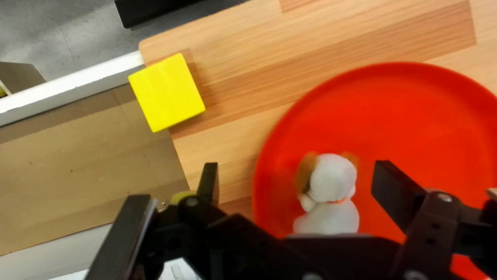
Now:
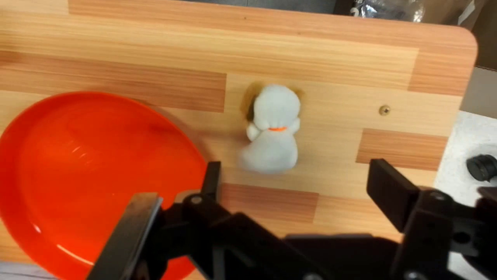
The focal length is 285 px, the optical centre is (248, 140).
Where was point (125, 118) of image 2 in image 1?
[365, 96]
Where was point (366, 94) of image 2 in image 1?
out of view
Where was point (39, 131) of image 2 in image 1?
[276, 149]
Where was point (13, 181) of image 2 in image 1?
[262, 214]
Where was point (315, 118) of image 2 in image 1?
out of view
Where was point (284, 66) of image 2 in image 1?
out of view
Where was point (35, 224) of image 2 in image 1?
hidden
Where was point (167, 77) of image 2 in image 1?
[400, 31]
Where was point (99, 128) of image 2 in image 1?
[338, 119]
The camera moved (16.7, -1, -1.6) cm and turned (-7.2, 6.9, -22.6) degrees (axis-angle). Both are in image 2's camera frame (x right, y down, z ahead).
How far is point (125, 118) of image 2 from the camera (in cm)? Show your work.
In image 1: (365, 96)
Lens distortion: small
Without the rotation = (365, 96) rotated by (7.2, -6.9, 22.6) degrees = (343, 103)
Disparity in x = 343 − 125 = 218 px
Pixels from centre = 343 − 248 = 95 px
Depth = (focal length × move right − pixels from centre × move ahead) ÷ disparity = (285 × 16.7 − 95 × (-1.6)) ÷ 218 = (4759.5 − (-152)) ÷ 218 = 4911.5 ÷ 218 = 22.5 cm
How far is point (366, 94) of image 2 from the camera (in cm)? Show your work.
In image 1: out of view, so can't triangulate
Estimated depth ≈ 20.9 cm
